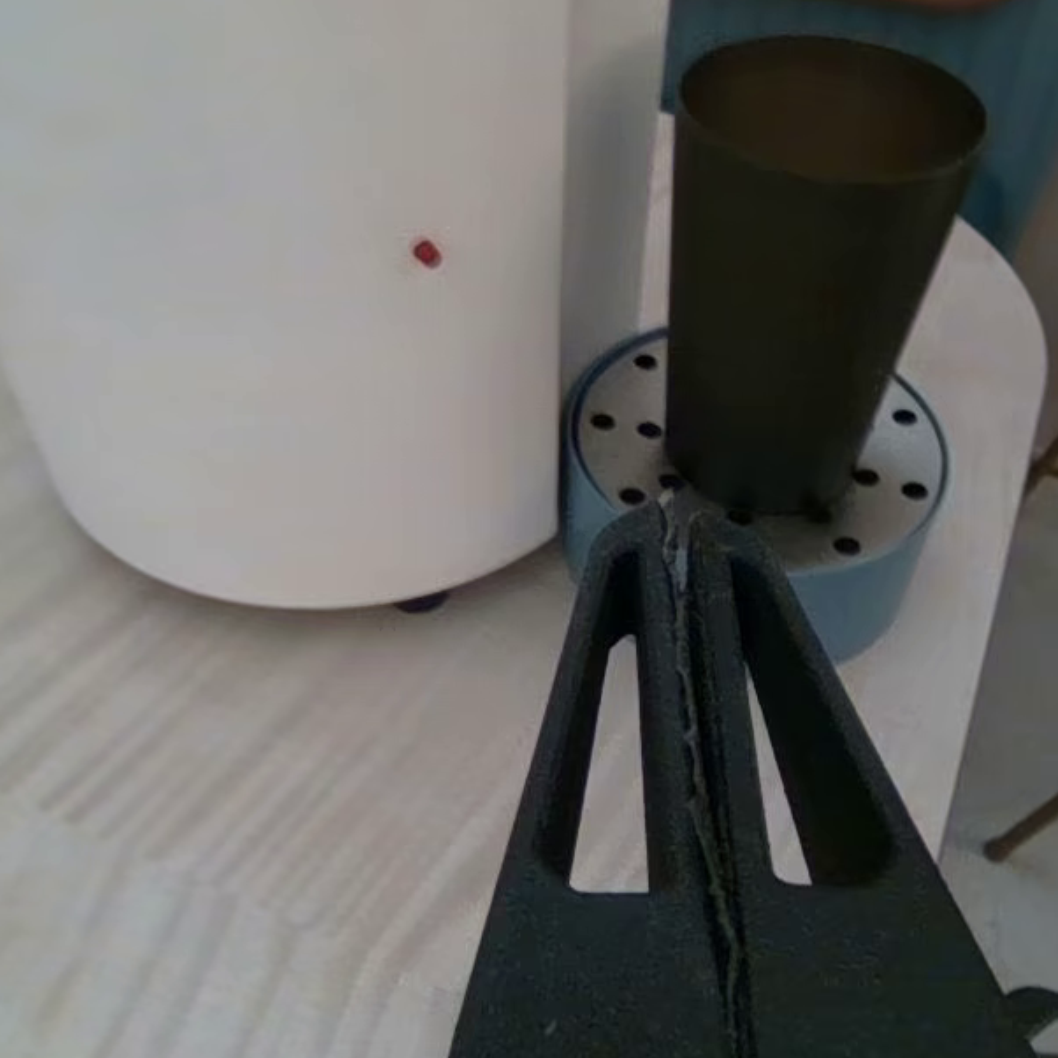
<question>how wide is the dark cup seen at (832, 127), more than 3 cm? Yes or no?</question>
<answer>yes</answer>
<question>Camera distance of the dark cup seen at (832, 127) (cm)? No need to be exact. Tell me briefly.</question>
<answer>The dark cup seen at (832, 127) lies at roughly 31 cm from the camera.</answer>
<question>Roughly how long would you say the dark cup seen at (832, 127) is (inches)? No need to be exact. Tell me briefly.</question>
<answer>Measured end to end, the dark cup seen at (832, 127) is approximately 5 in.</answer>
